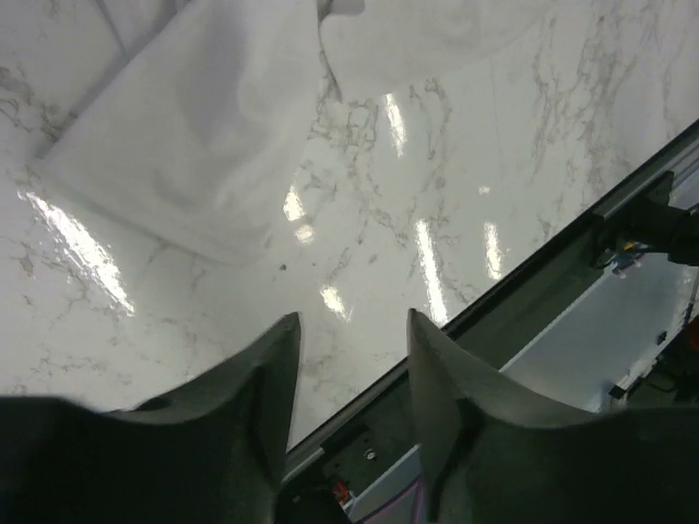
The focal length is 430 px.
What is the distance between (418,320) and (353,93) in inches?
8.87

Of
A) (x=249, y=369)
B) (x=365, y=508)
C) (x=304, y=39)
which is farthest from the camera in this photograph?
(x=365, y=508)

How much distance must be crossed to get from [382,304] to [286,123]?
7.86 inches

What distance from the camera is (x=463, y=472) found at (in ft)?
0.20

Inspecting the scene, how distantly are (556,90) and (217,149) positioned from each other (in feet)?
1.15

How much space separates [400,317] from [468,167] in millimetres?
159

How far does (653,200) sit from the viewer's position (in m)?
0.64

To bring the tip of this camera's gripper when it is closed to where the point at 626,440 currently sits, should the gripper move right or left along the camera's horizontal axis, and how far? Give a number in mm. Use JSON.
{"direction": "right", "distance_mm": 22}

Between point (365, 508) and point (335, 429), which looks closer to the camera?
point (335, 429)

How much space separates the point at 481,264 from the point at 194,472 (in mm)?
449

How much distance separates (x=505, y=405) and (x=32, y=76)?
0.824ft

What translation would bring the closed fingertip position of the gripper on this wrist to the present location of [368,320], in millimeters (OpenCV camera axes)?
(14, 35, 256)

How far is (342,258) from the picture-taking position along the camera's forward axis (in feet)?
1.17

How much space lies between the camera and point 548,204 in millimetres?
505

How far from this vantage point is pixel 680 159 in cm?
65.8

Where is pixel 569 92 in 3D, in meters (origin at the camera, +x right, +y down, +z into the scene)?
(0.224, -0.180, 0.445)

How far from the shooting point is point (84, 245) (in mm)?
244

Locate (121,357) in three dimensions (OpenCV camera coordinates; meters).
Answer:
(-0.156, 0.062, 0.283)

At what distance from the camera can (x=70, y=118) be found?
0.22m

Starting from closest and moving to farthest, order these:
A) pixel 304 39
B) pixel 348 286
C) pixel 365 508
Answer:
pixel 304 39 → pixel 348 286 → pixel 365 508

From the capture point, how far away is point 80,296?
0.25m

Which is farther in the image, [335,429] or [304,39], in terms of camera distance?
[335,429]

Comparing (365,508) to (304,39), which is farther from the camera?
(365,508)

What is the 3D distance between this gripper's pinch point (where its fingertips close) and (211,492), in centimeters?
9.2

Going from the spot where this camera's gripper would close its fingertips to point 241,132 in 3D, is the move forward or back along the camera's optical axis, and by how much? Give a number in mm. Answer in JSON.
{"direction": "forward", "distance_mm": 107}

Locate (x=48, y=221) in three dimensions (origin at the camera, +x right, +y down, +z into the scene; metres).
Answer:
(-0.166, -0.023, 0.229)

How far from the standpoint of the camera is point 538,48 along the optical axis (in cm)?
39.4
